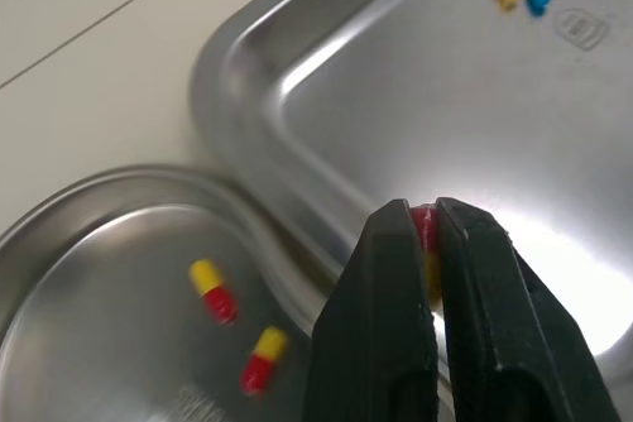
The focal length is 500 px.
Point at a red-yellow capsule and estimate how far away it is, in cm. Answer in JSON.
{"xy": [207, 281], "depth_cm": 16.6}
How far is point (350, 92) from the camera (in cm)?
20.7
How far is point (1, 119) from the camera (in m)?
0.211
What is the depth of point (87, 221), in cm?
17.3
